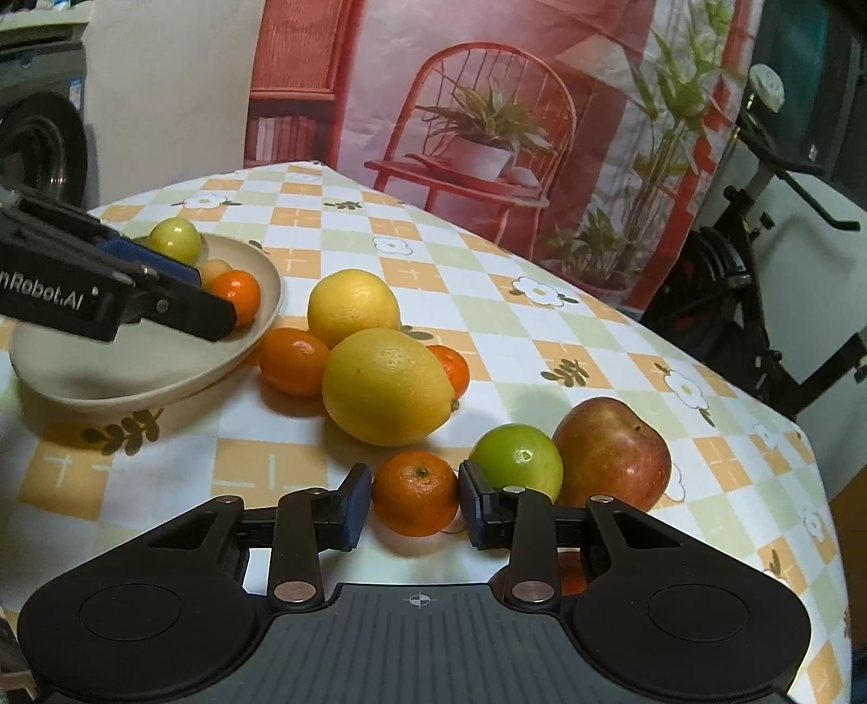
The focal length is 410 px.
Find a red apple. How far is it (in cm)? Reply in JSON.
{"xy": [612, 452], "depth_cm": 16.3}
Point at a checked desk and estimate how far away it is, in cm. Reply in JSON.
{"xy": [487, 308], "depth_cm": 34.3}
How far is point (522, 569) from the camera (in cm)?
6.4
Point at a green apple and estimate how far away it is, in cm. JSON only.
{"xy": [517, 461], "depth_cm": 16.5}
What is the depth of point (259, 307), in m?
0.248
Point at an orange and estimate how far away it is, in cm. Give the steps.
Position in the image: (293, 361)
Edges: (284, 394), (298, 329)
Size in the image = sqrt((298 - 284)**2 + (394 - 329)**2) = 66 px
True size ~ 3.5 cm
Distance = focal length * true size / size in the image = 410 * 3.5 / 66 = 21.7 cm
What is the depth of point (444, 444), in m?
0.220
